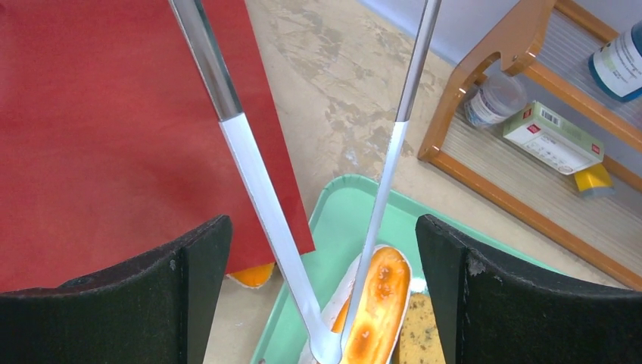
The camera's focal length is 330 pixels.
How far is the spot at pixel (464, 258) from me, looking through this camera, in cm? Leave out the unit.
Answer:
9.9
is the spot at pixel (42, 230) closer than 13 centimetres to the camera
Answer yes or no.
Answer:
no
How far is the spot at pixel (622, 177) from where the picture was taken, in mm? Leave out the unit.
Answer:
509
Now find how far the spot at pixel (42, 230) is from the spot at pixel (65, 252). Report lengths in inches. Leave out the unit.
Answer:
0.9
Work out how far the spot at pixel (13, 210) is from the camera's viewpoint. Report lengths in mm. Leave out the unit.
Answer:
236
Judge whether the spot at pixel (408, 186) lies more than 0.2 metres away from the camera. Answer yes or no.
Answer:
yes
